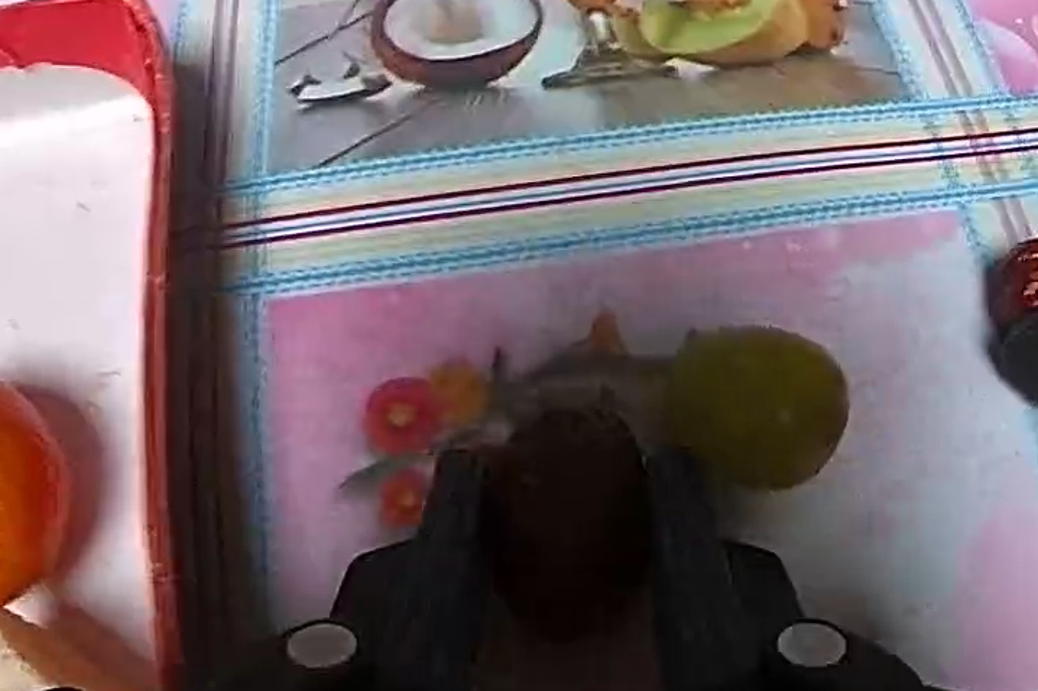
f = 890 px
The width across the green round fruit at [755, 405] works out to 2.6 centimetres.
